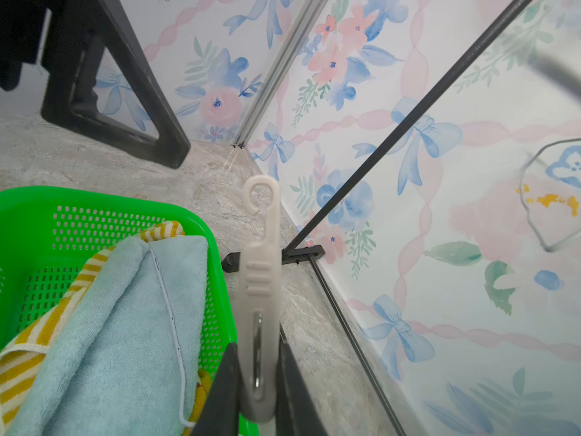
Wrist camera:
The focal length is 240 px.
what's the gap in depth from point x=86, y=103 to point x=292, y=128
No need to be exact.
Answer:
62 centimeters.
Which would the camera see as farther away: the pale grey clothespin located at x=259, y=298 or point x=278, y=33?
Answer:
Point x=278, y=33.
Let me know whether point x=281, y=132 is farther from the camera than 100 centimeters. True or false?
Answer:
False.
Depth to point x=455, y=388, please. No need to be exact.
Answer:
53 centimeters.
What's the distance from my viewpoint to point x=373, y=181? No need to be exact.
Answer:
61 centimeters.
